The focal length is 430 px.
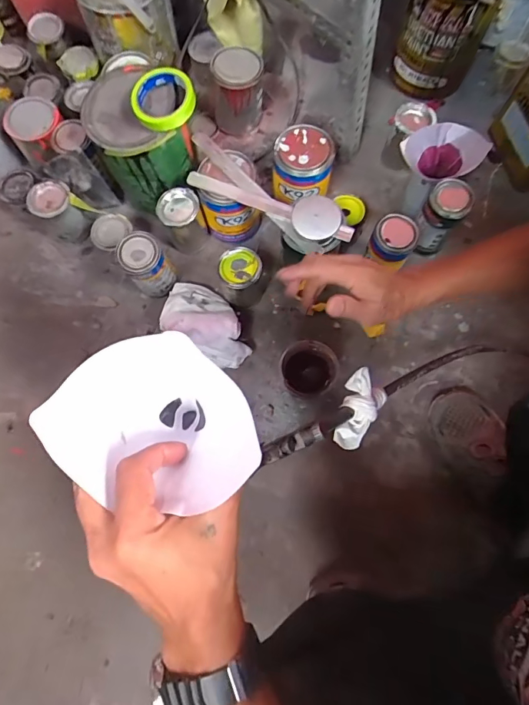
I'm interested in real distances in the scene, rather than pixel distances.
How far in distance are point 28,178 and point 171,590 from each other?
80.0 centimetres

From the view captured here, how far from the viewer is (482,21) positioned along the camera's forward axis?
2.245 ft

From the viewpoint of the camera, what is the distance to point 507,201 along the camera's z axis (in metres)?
0.792

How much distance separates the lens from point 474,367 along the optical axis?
71.2cm

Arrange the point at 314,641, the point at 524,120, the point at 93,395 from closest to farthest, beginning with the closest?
the point at 93,395 → the point at 314,641 → the point at 524,120

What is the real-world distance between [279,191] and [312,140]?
3.88 inches

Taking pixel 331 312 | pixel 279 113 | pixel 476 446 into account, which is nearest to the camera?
pixel 331 312

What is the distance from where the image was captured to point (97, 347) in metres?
0.767

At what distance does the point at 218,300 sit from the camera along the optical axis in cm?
76.1

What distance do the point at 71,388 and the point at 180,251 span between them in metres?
0.584

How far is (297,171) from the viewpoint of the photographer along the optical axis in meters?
0.695

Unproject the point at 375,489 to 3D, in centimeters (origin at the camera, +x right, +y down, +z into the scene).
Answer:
(18.3, 22.6, 70.3)

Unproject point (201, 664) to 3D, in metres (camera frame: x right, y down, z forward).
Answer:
(-0.037, 0.184, 0.251)

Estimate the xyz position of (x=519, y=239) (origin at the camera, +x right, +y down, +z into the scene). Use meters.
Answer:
(0.242, -0.107, 0.405)

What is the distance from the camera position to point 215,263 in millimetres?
822

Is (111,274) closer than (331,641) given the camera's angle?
No

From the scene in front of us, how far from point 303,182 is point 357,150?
179 mm

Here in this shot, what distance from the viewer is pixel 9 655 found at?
652 millimetres

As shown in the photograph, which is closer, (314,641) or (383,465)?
(314,641)

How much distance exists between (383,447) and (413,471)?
0.201 ft

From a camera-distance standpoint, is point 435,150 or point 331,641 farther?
point 435,150

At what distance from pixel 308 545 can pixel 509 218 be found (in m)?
0.695

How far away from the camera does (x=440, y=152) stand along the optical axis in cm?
69.9
